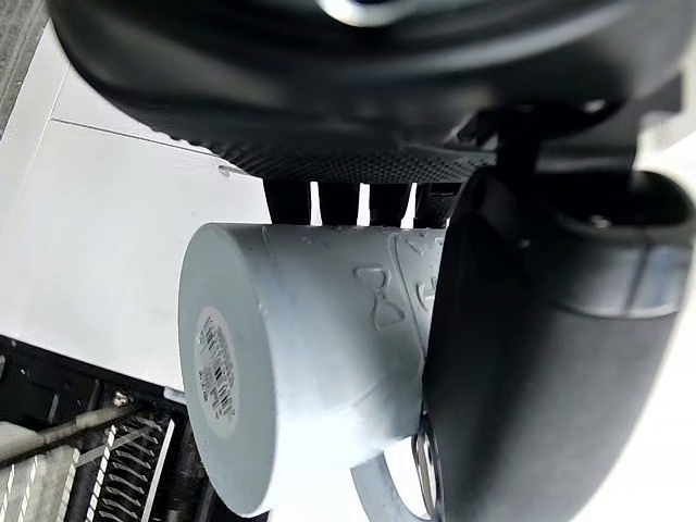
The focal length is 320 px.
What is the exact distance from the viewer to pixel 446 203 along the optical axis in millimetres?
115

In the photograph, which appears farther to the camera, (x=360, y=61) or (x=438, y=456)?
(x=438, y=456)

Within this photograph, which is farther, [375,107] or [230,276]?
[230,276]

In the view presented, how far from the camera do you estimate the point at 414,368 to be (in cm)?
7.4

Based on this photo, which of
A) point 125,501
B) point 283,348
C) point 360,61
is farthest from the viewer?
point 125,501

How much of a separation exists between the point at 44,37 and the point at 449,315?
107.1 cm

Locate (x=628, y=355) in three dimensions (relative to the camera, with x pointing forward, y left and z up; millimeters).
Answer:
(46, -38, -12)

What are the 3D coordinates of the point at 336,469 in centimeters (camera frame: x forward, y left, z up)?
(7.4, 0.6, -4.5)

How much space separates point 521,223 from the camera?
4.7cm

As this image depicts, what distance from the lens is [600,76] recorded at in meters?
0.044

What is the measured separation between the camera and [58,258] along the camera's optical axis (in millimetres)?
614

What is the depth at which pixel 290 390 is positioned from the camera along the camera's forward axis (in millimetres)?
64

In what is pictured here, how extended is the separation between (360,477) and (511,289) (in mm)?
62

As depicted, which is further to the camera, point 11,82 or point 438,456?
point 11,82

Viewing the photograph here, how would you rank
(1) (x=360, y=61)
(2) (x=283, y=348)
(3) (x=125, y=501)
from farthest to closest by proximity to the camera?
(3) (x=125, y=501)
(2) (x=283, y=348)
(1) (x=360, y=61)

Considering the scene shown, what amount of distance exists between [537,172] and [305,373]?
0.179 feet

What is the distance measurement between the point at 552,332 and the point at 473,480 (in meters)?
0.034

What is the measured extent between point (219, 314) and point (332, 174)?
0.045 meters

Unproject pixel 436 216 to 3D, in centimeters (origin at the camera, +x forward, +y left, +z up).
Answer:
(11.9, -2.7, 2.1)

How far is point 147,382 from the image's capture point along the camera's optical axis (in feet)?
1.881

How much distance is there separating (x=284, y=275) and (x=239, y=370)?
0.081ft

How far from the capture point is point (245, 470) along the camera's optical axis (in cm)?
7.6

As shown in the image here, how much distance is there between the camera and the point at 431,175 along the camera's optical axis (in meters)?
0.077
